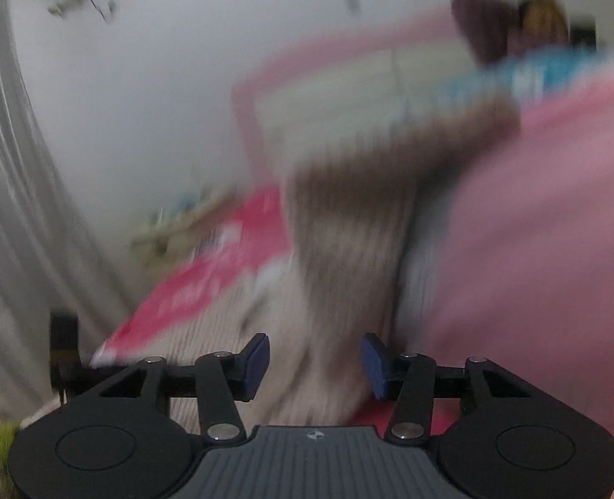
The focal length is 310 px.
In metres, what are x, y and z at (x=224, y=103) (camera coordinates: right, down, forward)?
(-0.388, -0.685, 1.315)

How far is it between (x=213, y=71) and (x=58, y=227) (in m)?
1.070

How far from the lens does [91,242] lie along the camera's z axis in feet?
4.475

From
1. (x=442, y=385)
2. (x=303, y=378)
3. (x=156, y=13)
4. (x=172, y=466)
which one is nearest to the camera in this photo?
(x=172, y=466)

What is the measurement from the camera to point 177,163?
1.500 meters

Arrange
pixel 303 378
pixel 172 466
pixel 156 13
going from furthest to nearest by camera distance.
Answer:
pixel 156 13, pixel 303 378, pixel 172 466

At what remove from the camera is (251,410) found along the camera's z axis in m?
0.361

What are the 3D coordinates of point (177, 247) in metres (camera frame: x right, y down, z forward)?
(-0.596, -0.012, 1.355)

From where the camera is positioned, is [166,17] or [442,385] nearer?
[442,385]

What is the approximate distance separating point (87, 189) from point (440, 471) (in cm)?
186.3

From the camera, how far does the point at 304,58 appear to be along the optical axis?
1115 millimetres

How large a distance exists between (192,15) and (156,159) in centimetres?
77.2

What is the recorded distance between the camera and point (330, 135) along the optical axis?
120.7 cm

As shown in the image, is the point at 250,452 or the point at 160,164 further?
the point at 160,164

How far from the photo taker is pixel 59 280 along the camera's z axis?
1.143m

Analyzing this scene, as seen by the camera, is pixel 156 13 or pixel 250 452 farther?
pixel 156 13

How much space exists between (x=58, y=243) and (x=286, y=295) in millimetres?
1335

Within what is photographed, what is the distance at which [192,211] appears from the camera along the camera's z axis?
138.4cm

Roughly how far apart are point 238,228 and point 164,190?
742mm

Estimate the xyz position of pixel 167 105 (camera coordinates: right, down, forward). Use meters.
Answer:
(-0.700, -0.724, 1.340)

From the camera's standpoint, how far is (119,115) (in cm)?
132.8

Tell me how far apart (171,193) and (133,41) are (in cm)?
88.3

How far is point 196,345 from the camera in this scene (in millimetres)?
529
